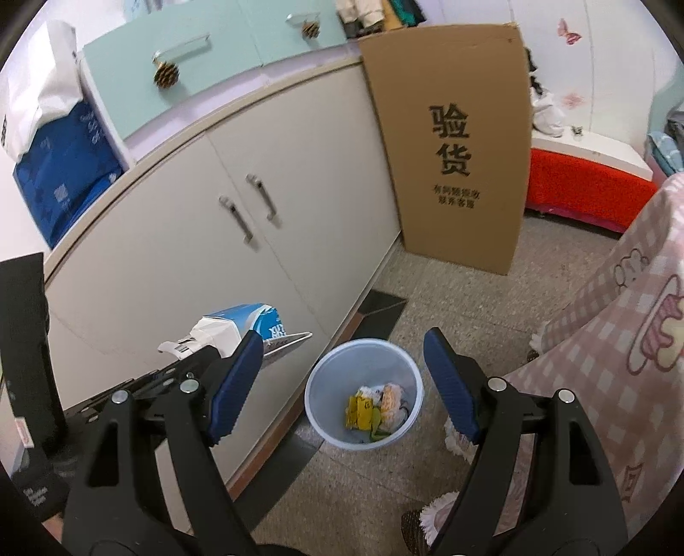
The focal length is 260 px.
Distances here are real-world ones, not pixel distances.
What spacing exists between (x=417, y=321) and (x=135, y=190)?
0.843 meters

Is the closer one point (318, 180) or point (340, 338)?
point (318, 180)

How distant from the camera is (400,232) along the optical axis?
109.0cm

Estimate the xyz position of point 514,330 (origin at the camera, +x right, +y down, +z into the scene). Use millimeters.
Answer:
(549, 216, 705)

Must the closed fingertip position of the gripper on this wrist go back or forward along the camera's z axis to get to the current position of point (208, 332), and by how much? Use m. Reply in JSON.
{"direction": "forward", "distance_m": 0.057}

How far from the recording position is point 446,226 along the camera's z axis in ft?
2.834

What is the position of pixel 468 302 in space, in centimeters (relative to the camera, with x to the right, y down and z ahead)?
(42.9, 13.5, 83.4)

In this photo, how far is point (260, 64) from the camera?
0.467 metres

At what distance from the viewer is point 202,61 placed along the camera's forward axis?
0.360 metres

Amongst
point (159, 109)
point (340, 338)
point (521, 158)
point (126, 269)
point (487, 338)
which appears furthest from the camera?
point (340, 338)

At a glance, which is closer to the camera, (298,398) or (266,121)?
(266,121)

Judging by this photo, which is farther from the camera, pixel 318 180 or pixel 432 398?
pixel 432 398

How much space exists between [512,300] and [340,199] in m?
0.670

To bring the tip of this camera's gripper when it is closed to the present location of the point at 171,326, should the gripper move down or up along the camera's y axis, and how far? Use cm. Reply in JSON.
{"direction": "down", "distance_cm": 7.2}

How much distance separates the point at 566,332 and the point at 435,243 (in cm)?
72.0

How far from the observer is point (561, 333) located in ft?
0.866

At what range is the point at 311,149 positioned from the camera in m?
0.559

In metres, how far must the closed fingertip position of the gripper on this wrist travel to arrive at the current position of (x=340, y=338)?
0.751

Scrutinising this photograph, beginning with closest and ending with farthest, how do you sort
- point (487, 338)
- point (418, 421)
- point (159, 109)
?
point (159, 109) → point (418, 421) → point (487, 338)

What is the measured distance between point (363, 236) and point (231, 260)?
0.465 m

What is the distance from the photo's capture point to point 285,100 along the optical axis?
45.9 cm

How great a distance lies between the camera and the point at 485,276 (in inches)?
34.65

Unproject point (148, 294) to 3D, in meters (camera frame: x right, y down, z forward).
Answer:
(-0.309, 0.049, 0.330)

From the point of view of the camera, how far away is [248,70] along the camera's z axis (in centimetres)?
45.9

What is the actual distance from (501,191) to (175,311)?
84.7cm

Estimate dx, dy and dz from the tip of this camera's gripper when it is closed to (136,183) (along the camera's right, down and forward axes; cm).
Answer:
(-30.0, -15.1, 15.0)

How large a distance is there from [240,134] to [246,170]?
0.068 m
